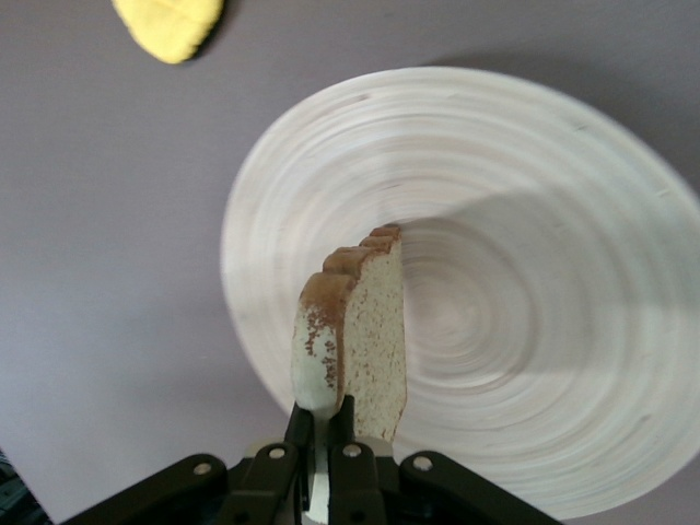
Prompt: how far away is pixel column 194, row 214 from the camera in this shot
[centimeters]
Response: 37.0 centimeters

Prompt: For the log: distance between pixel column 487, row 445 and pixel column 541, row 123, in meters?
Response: 0.218 meters

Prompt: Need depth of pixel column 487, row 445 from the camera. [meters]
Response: 0.297 meters

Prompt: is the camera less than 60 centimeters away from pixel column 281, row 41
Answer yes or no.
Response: yes

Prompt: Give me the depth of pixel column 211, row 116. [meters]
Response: 0.317 meters

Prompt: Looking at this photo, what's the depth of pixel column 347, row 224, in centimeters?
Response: 27.6 centimeters

